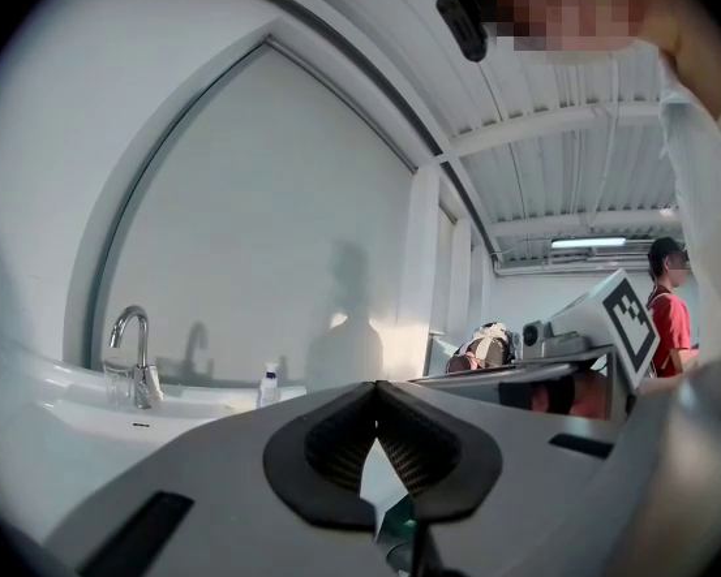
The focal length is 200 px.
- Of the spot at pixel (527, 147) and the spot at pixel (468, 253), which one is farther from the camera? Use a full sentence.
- Checking the spot at pixel (468, 253) against the spot at pixel (527, 147), the farther from the camera turns out to be the spot at pixel (468, 253).
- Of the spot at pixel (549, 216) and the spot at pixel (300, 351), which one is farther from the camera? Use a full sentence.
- Checking the spot at pixel (300, 351) against the spot at pixel (549, 216), the farther from the camera turns out to be the spot at pixel (549, 216).
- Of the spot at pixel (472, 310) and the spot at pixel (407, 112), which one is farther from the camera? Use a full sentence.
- Checking the spot at pixel (407, 112) against the spot at pixel (472, 310), the farther from the camera turns out to be the spot at pixel (472, 310).
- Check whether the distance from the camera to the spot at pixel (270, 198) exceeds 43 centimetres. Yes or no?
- Yes.
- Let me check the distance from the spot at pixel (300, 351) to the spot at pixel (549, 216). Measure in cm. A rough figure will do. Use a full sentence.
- Going straight from the spot at pixel (300, 351) to the spot at pixel (549, 216) covers 310 centimetres.
